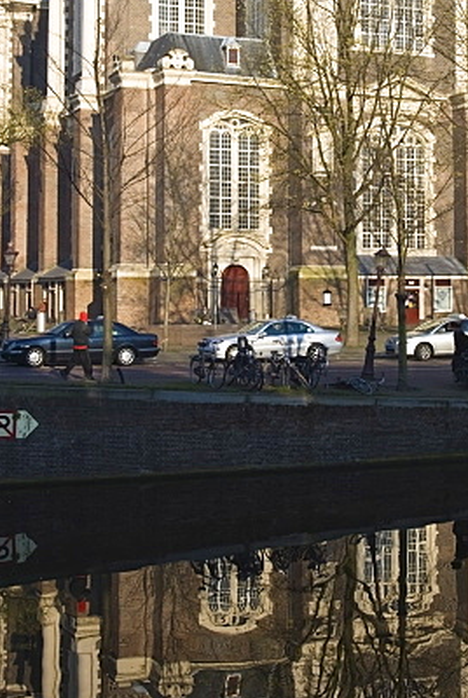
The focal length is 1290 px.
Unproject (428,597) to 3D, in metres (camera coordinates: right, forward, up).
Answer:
(2.30, 15.46, -2.90)

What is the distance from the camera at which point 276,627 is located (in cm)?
1416

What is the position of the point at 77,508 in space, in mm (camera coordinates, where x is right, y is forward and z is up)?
(-2488, 21029, -2519)

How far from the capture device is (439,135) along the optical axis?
55405 millimetres

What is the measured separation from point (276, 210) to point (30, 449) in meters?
32.7

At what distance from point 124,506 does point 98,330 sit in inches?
851

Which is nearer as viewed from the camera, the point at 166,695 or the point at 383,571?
the point at 166,695

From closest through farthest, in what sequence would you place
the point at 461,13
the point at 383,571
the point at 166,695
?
the point at 166,695, the point at 383,571, the point at 461,13

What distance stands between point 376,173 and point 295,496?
25.1m

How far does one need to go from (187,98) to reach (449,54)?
61.7 ft

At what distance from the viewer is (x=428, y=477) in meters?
24.0

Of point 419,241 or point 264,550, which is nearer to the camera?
point 264,550

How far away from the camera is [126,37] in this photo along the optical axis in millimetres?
59342

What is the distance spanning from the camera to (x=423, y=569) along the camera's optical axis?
17079 millimetres

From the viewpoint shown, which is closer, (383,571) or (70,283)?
(383,571)

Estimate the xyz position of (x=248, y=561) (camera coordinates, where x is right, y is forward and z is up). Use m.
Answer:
(0.21, 17.82, -2.84)

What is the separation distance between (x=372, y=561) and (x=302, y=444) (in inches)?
232

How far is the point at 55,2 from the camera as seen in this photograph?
6465 centimetres

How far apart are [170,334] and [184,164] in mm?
8484

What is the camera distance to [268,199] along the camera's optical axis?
54924 mm

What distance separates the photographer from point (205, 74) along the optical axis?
54.4 meters

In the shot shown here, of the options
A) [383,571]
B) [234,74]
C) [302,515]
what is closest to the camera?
[383,571]

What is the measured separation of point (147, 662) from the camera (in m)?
13.1
